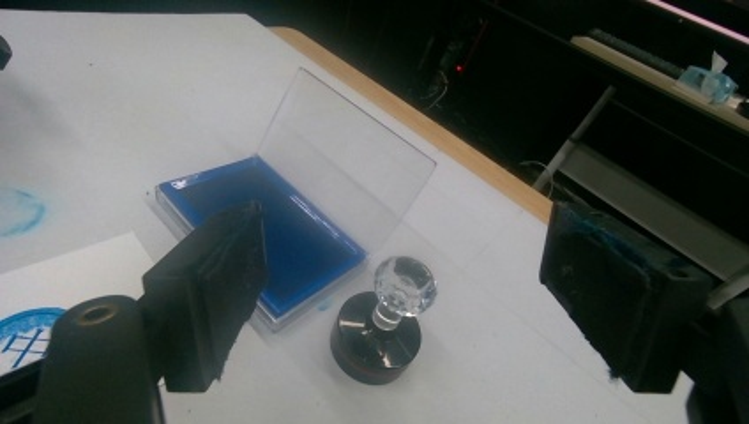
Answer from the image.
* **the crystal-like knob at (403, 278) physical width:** 3 cm
